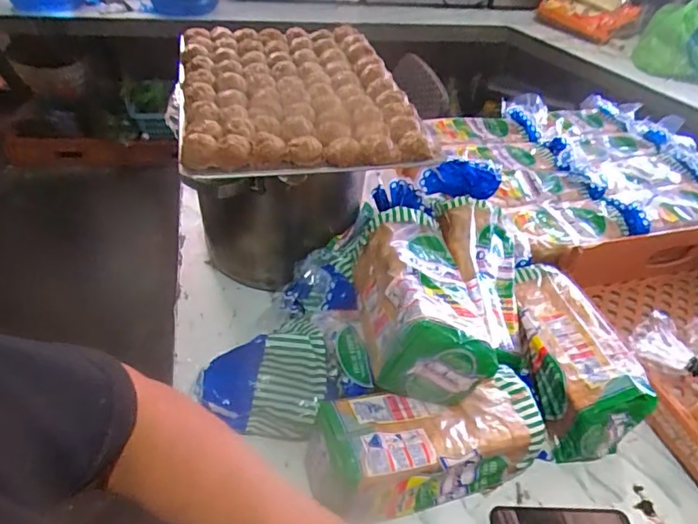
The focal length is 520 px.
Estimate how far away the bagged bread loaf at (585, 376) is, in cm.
74.5
